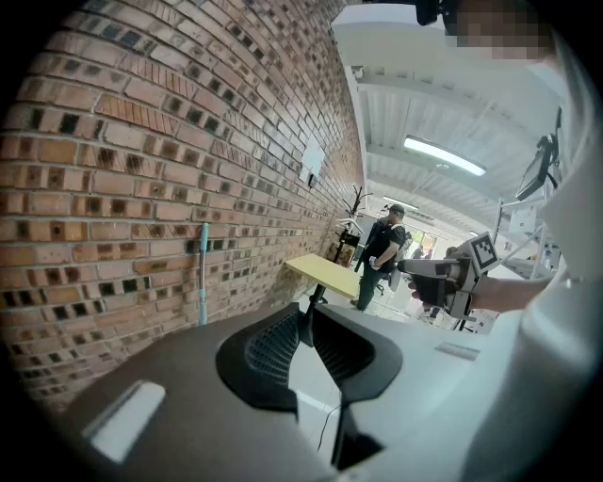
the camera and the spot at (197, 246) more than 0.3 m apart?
yes
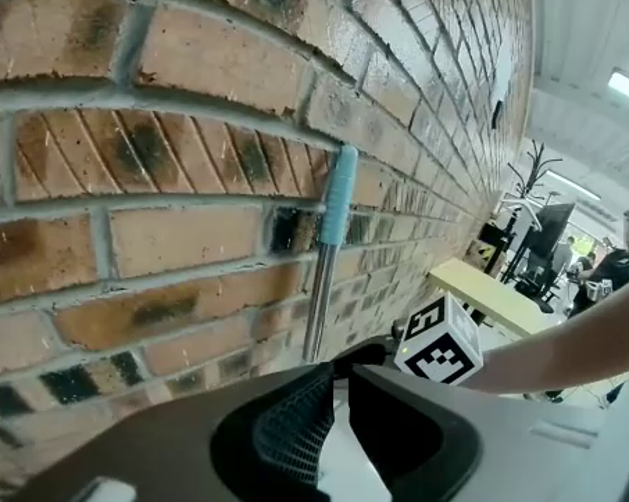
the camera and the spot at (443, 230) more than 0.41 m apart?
yes
